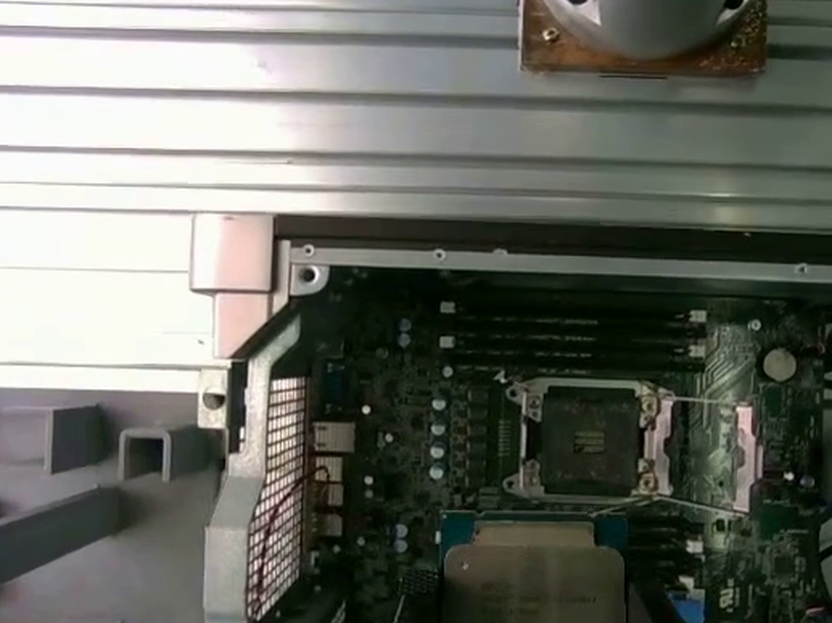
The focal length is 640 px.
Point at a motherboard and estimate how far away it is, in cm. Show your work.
Position in the image: (663, 411)
Endpoints: (313, 441), (818, 486)
Size in the image = sqrt((818 - 313)^2 + (486 - 441)^2) = 507 px
Real size: about 30.2 cm
Distance = focal length * real size / size in the image = 640 * 30.2 / 507 = 38.1 cm
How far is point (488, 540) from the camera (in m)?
0.151
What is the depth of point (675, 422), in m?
0.383
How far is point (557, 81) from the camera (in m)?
0.418
